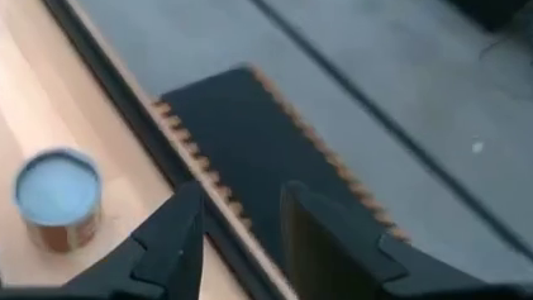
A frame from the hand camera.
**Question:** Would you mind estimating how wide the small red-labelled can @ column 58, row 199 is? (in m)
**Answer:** 0.060 metres.

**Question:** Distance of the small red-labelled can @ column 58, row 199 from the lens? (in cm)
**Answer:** 30.5 centimetres.

